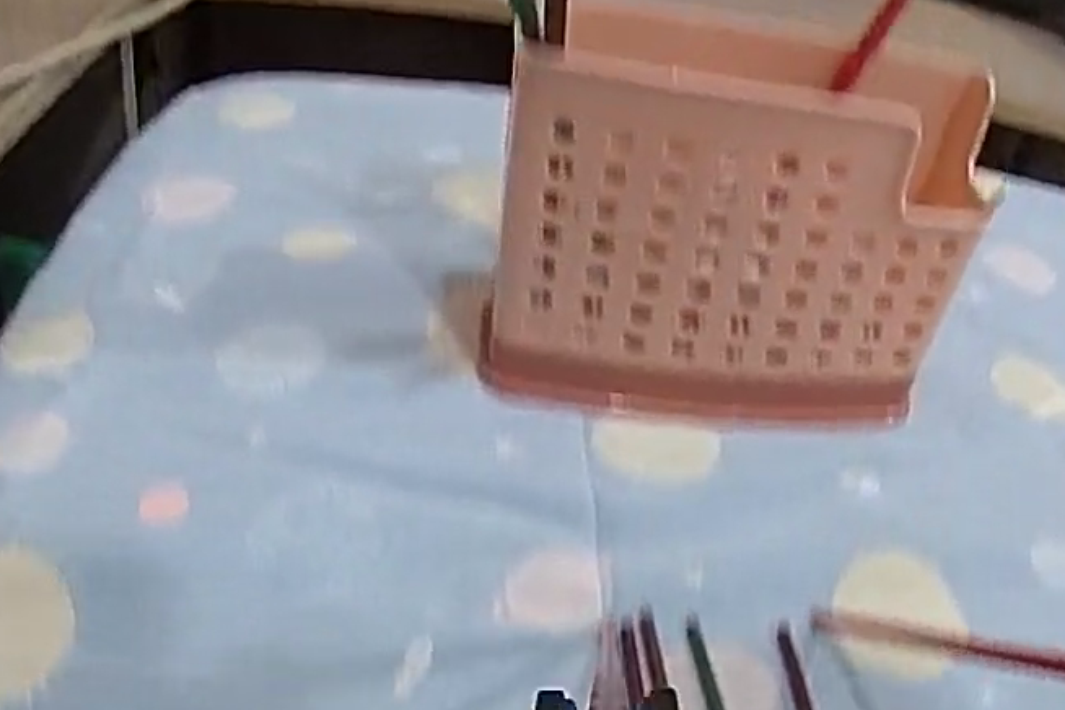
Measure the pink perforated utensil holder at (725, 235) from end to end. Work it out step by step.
Real span ≈ 15.7 cm
Edge pixels: (719, 417), (765, 27)
Span in pixels = sqrt((765 - 719)^2 + (417 - 27)^2) = 393 px
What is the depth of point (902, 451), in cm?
41.1
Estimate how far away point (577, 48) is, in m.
0.349
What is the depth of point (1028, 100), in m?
0.667
